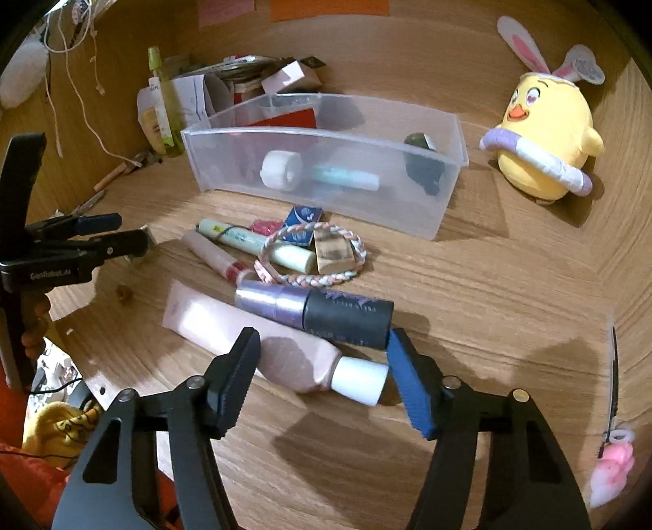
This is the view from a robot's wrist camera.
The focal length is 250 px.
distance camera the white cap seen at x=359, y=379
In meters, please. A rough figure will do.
I'd estimate 0.10 m.

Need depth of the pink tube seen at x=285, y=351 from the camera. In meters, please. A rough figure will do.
Its depth is about 0.11 m.

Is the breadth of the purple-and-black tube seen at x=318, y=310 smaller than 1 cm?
No.

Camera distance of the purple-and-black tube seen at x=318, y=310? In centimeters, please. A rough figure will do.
Roughly 12 cm.

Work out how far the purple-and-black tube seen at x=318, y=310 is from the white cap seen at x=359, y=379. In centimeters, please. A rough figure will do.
Straight line: 4 cm.

